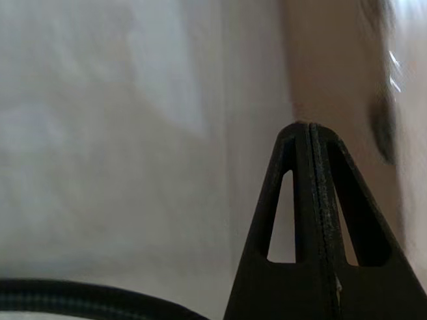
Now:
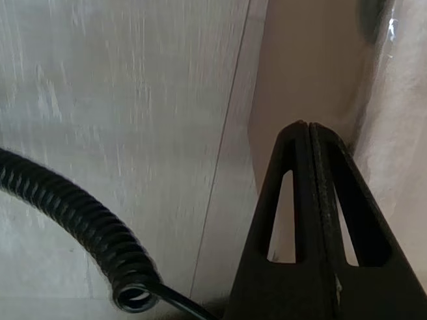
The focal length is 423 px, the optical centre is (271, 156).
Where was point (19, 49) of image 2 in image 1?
[36, 187]
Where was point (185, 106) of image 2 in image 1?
[193, 204]
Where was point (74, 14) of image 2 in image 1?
[79, 146]
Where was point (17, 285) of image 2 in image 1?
out of view
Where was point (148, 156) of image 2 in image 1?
[168, 259]
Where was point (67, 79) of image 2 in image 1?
[82, 204]
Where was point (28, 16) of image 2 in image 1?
[40, 157]
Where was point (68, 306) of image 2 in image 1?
out of view
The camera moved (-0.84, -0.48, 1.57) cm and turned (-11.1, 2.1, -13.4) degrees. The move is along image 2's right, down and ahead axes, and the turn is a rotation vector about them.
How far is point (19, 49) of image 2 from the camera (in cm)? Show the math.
Match in image 1: (36, 187)
Lens distortion: small
Without the rotation = (36, 187) rotated by (11.1, -2.1, 13.4) degrees = (20, 46)
Shift in y = 46 − 49 = -3 px, too small to triangulate
Depth by eye ≈ 23.8 cm
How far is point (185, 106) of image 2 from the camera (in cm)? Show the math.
Match in image 1: (193, 204)
Lens distortion: small
Without the rotation = (193, 204) rotated by (11.1, -2.1, 13.4) degrees = (177, 101)
Shift in x = 177 − 185 = -8 px, too small to triangulate
Depth by eye ≈ 28.4 cm
